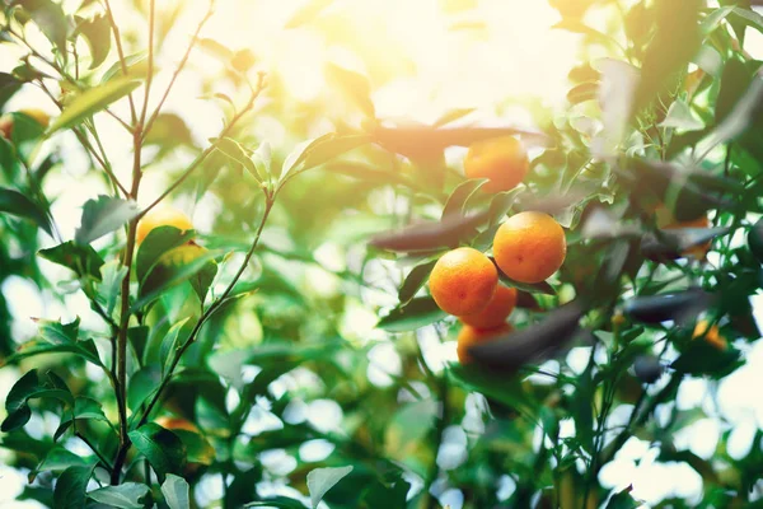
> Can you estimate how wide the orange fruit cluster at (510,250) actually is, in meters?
0.085 m
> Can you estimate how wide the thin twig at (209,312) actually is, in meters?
0.004 m
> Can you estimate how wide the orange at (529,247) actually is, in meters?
0.051 m
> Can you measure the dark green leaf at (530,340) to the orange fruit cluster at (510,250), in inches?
3.3 in
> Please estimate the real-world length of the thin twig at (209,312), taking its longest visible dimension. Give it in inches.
7.5 in
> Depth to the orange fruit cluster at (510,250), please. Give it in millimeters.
790 mm
